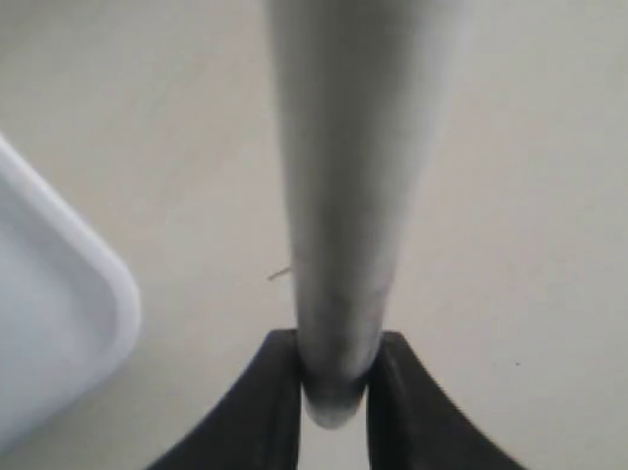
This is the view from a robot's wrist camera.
### Checking: how far is the tray @ [28, 329] from my camera right now?
18.1 cm.

### Checking: how far is the worktop @ [576, 196] from my camera right now?
19.4 cm.

### Checking: how far is the surface at [555, 219] from my camera right now?
19.6 cm.

### Checking: how far is the surface at [423, 400] from my camera right now?
8.9 cm.

### Checking: how far is the surface at [248, 210] from my camera right now?
17.7 cm.

### Checking: how far is the surface at [424, 232] from my camera right now?
19.0 cm.

### Can you estimate how far the surface at [44, 45] is from the worktop @ [576, 196]?
16.5 cm.

